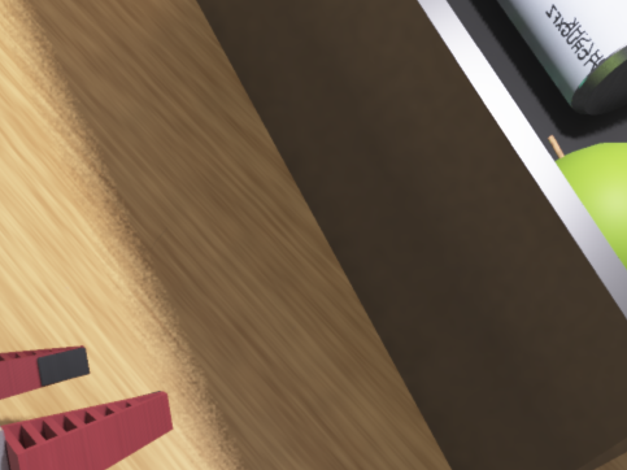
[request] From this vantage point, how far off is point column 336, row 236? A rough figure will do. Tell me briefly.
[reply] It's 42 cm away.
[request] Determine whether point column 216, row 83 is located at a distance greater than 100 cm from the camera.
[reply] No
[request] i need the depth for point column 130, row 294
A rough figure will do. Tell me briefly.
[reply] Roughly 44 cm from the viewpoint.
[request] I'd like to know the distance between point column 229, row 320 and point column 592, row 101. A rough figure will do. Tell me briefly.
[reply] The distance is about 19 cm.
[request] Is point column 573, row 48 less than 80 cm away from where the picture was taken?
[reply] Yes
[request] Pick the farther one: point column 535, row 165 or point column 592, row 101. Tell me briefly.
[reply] Point column 592, row 101 is the farther one.
